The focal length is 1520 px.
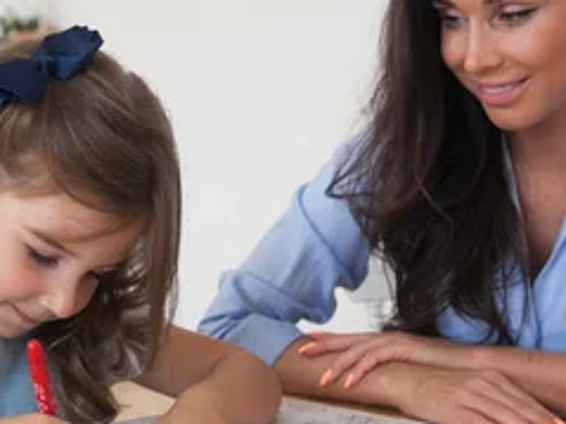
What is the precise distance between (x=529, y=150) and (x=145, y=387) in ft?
1.88

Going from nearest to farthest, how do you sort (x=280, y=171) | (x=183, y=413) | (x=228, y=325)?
1. (x=183, y=413)
2. (x=228, y=325)
3. (x=280, y=171)

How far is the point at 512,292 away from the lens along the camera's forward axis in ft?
5.73

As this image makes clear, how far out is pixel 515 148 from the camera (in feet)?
6.07

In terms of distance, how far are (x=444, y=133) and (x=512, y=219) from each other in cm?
13

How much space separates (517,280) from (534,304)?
0.03 metres

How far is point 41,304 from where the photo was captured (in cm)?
131

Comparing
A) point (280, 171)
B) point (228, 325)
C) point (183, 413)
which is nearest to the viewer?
point (183, 413)

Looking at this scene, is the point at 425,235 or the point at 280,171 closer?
the point at 425,235

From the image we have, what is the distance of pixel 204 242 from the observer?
4.31 m

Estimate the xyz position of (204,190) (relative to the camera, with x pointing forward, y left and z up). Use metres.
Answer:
(4.31, 0.22, 0.06)

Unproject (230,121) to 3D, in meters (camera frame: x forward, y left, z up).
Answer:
(4.24, 0.15, 0.25)

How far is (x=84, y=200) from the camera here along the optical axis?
1.29 metres

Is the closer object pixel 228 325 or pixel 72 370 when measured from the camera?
pixel 72 370

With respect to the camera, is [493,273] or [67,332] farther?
[493,273]

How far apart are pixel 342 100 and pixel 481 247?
7.45 ft

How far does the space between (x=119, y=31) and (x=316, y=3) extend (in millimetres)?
711

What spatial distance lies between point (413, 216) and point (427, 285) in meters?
0.09

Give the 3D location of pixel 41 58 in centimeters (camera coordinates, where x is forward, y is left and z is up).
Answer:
(134, 22, 14)

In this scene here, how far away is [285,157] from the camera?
13.6 feet

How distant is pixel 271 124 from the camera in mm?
4152

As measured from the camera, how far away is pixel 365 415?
4.93 ft

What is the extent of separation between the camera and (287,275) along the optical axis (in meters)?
1.82
